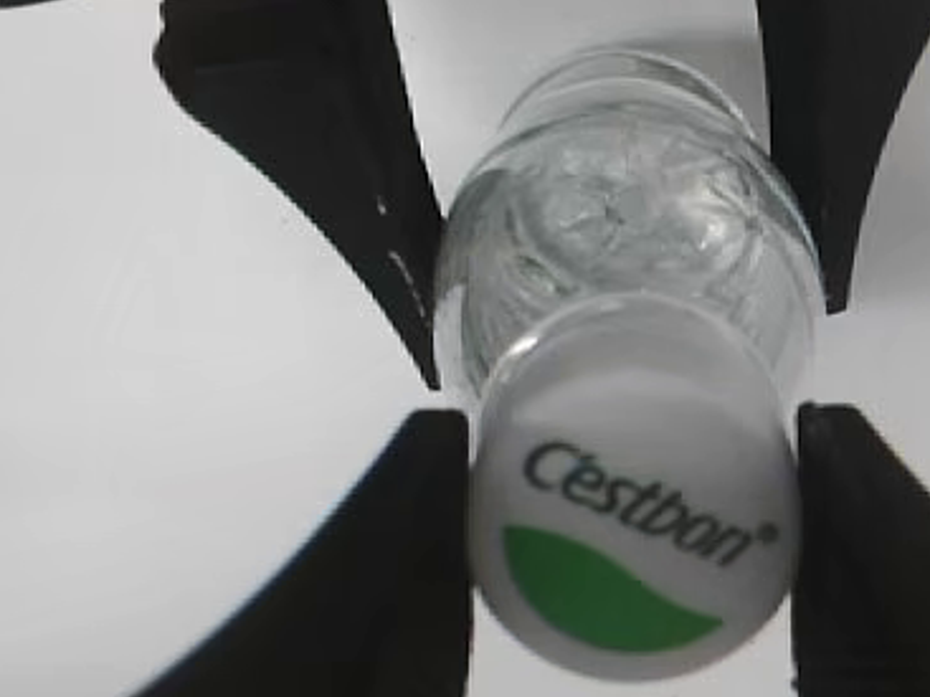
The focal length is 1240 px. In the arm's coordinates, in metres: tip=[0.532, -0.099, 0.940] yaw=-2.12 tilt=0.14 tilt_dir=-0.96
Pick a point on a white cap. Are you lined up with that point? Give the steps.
White cap: pixel (629, 528)
Going straight down, the gripper lands at: (634, 511)
Gap right in the picture ≈ -0.002 m
Gap up in the picture ≈ 0.005 m
Picture right, in the arm's axes = (cos(yaw), sin(yaw)) = (cos(-2.12), sin(-2.12)) = (-0.522, -0.853)
Picture up, in the arm's axes = (-sin(yaw), cos(yaw)) = (0.853, -0.522)
Move = gap right × picture right + gap up × picture up = -0.002 × (-0.522, -0.853) + 0.005 × (0.853, -0.522) = (0.005, -0.001) m
Goal = tip + move = (0.532, -0.099) + (0.005, -0.001) = (0.537, -0.100) m
Length of the move = √(0.005² + (-0.001)²) = 0.005 m
Lined up (within 0.02 m)? 0.005 < 0.02, so yes
